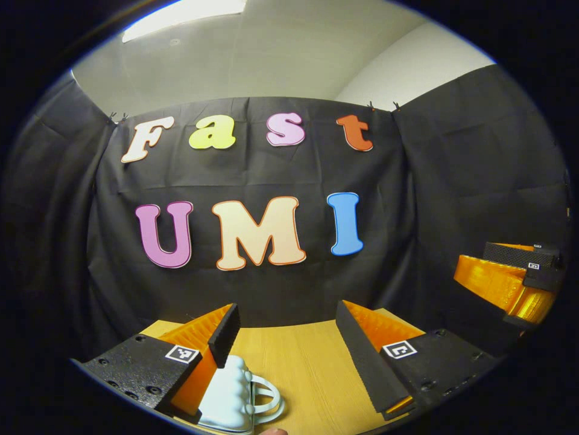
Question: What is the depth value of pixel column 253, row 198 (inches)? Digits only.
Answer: 31.1

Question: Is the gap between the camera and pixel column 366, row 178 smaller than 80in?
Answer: yes

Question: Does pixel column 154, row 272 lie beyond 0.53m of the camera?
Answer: yes

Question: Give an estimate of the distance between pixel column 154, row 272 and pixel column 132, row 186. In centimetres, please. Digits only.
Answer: 48.4

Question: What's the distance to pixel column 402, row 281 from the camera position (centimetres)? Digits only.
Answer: 88.3

